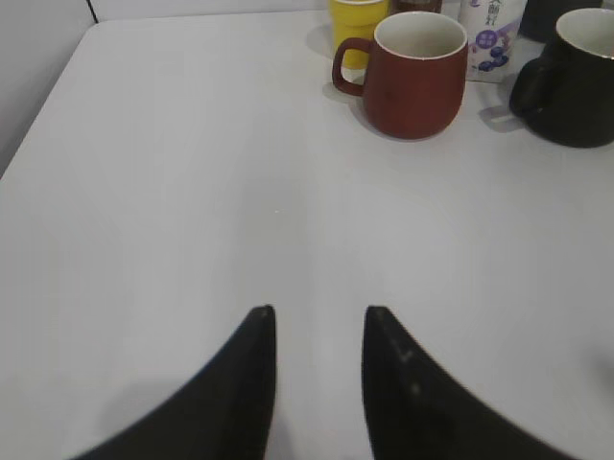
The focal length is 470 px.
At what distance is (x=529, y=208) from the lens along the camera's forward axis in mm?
370

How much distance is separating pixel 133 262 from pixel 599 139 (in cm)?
39.2

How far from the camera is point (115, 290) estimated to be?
0.336 metres

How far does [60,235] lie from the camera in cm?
37.3

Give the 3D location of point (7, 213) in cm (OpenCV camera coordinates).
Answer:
(-24.6, -0.1, 39.0)

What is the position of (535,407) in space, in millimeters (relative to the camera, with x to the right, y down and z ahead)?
(130, 110, 271)

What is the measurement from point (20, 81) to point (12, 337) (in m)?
0.302

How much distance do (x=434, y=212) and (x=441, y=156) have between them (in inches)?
2.65

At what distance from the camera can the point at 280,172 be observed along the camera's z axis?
0.410m

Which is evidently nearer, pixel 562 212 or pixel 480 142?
pixel 562 212

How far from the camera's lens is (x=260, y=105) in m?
0.475

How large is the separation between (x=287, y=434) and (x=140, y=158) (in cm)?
27.6

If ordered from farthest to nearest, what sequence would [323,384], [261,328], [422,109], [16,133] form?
[16,133], [422,109], [323,384], [261,328]

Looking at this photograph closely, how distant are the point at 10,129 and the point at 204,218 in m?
0.263

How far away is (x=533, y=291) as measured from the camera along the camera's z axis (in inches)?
12.64

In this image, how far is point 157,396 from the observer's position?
0.286m

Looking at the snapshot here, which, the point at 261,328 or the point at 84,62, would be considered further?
the point at 84,62

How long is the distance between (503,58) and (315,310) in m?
0.320

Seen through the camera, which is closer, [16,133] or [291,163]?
[291,163]

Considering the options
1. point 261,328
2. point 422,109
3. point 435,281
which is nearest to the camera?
point 261,328

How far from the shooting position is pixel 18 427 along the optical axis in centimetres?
27.7

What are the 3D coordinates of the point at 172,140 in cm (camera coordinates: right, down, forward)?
(-12.7, -7.0, 44.5)

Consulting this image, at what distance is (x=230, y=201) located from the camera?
38.9 centimetres
